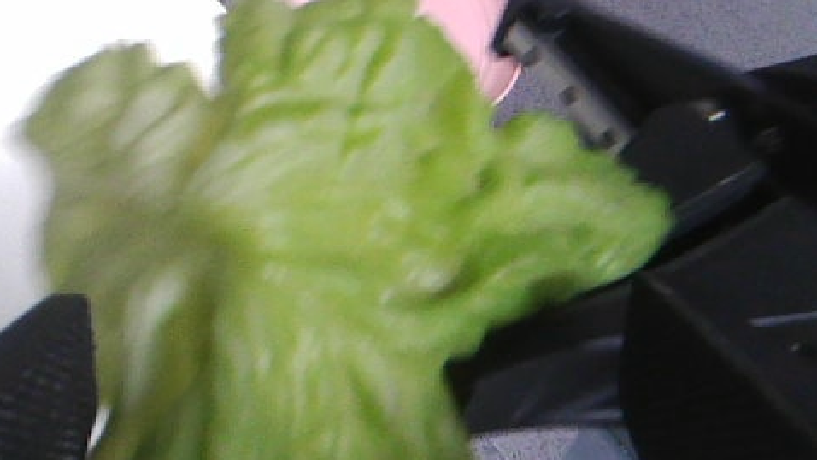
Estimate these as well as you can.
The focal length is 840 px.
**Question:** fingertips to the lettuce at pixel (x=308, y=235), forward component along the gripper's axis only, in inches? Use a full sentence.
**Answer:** Along the tool axis, the lettuce at pixel (x=308, y=235) sits beyond the tool tip by 0.2 inches.

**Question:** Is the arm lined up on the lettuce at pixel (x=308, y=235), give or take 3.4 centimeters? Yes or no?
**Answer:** yes

